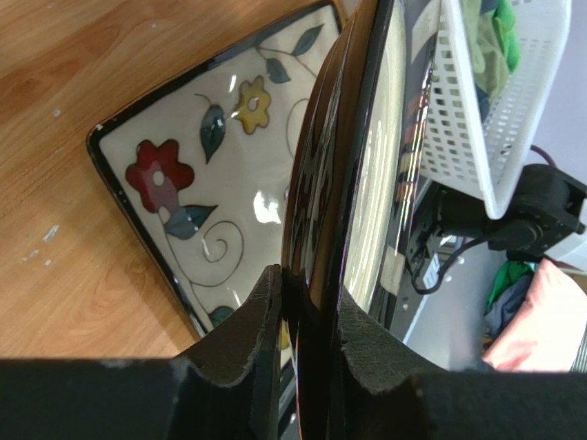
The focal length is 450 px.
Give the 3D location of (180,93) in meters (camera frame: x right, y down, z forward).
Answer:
(-0.057, -0.064, 0.229)

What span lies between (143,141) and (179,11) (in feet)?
0.259

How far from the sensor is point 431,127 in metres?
0.369

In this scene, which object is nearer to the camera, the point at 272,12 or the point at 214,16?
the point at 214,16

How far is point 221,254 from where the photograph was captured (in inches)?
10.69

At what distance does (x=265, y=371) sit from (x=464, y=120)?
31.0 cm

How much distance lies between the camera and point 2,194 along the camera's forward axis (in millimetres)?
189

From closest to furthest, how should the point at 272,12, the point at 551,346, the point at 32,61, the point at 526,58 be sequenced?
the point at 32,61
the point at 272,12
the point at 526,58
the point at 551,346

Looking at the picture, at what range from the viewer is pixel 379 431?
49mm

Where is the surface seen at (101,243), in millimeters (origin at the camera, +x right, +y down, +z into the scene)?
(-96, 12, 224)

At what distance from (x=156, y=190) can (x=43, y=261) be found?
6.1 centimetres

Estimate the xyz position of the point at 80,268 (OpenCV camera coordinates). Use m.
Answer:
(-0.103, 0.024, 0.218)

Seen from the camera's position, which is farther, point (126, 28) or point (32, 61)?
point (126, 28)

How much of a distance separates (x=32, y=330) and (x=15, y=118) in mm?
93

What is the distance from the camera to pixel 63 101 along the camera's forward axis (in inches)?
7.96

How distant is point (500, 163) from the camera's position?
0.440 meters

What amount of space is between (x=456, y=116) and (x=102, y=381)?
34.5 cm

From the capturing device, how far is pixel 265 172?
29.4cm

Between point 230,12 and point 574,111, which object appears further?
point 574,111

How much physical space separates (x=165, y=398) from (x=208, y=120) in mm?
232

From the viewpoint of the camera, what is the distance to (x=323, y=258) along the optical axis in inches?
4.44

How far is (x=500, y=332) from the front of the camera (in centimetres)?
77.8

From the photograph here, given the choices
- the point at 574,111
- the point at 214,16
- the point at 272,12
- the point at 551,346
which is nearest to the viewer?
the point at 214,16
